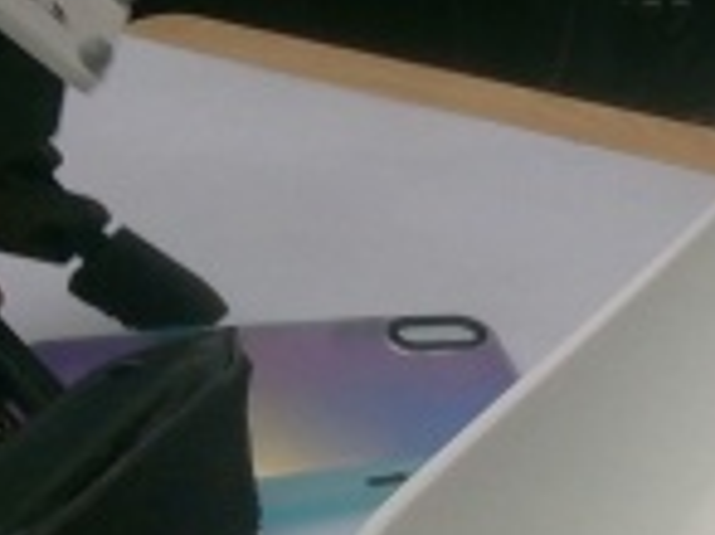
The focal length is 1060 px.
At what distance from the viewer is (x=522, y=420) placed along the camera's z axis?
17.9 cm

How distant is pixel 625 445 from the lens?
22.0 centimetres

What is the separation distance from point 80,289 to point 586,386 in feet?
0.593

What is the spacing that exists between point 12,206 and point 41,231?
14 millimetres

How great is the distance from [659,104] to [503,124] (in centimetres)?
151.1

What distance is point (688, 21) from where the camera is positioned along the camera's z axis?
196.3cm

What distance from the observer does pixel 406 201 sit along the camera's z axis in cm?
46.3

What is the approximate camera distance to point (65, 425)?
0.267 feet

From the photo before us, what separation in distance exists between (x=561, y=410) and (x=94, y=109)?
1.463 ft

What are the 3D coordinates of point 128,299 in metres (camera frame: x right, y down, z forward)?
(-0.065, 0.010, 0.335)

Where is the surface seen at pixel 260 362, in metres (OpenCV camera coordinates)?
(-0.027, 0.029, 0.331)

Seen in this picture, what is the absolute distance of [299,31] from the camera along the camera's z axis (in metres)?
1.758

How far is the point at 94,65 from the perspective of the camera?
0.767 ft

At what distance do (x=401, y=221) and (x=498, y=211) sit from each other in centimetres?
4.1

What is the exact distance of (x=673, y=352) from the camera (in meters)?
0.229

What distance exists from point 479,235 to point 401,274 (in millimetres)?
41

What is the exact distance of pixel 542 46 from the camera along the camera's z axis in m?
1.633

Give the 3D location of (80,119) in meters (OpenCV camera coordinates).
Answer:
(-0.133, -0.073, 0.578)
